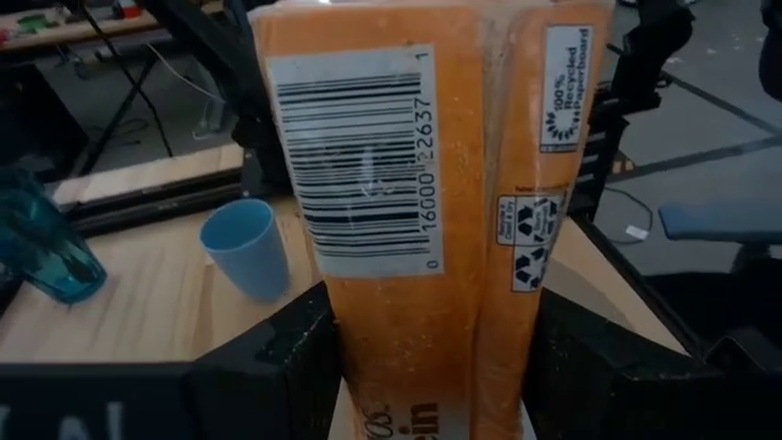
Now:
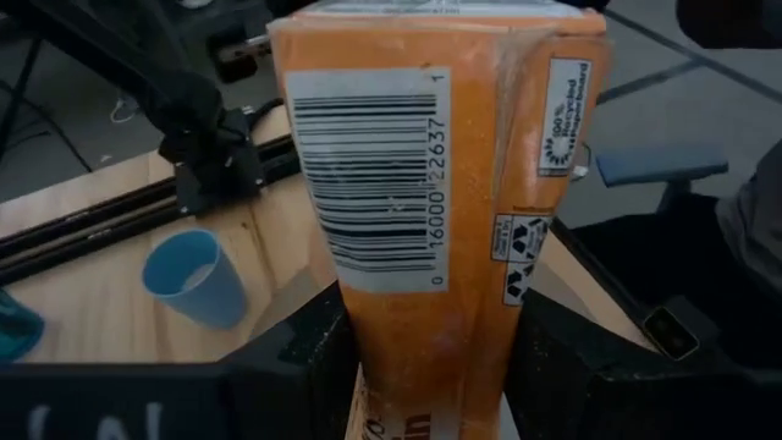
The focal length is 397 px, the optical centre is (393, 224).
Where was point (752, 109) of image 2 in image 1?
out of view
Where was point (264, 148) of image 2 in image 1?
hidden
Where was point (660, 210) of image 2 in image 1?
[734, 271]
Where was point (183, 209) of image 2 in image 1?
[245, 192]
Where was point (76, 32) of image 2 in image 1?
[189, 20]
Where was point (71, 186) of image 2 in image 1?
[152, 166]
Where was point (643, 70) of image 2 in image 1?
[717, 141]
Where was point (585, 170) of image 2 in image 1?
[646, 233]
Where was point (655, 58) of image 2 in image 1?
[732, 131]
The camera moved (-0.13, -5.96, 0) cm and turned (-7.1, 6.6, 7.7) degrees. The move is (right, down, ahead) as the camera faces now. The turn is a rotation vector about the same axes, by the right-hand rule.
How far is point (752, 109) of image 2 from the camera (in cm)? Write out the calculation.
Same point in image 1: out of view, so can't triangulate
Estimated depth ≈ 189.0 cm
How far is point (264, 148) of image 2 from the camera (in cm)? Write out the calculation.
Same point in image 1: hidden, so can't triangulate
Estimated depth ≈ 60.7 cm
